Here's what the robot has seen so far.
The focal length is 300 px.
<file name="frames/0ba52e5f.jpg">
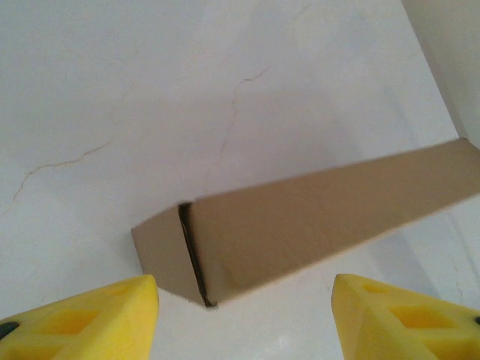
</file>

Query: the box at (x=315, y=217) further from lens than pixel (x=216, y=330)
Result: No.
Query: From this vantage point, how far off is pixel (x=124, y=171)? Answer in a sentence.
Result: Pixel (x=124, y=171) sits 28.3 cm from the camera.
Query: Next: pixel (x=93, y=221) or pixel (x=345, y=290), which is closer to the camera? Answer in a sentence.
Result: Of pixel (x=93, y=221) and pixel (x=345, y=290), the camera is closer to pixel (x=345, y=290).
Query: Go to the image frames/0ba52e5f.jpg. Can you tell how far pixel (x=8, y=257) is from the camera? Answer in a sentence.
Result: Pixel (x=8, y=257) appears at a camera distance of 22.8 cm.
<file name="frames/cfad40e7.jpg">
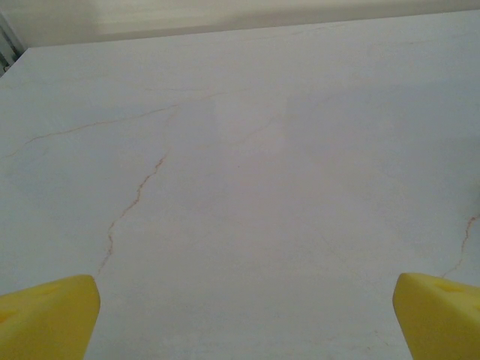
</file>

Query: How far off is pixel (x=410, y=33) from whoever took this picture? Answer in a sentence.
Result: The estimated depth of pixel (x=410, y=33) from the camera is 33.5 cm.
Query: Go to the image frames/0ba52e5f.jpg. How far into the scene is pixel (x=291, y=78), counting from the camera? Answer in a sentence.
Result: Seen from the camera, pixel (x=291, y=78) lies at a depth of 41.2 cm.
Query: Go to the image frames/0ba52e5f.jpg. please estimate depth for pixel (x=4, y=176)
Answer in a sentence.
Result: In camera coordinates, pixel (x=4, y=176) has a depth of 23.9 cm.
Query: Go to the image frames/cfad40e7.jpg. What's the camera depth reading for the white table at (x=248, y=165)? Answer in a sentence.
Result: The depth of the white table at (x=248, y=165) is 21.7 cm.
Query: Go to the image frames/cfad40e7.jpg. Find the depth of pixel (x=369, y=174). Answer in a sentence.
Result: Relative to the camera, pixel (x=369, y=174) sits at a depth of 20.3 cm.
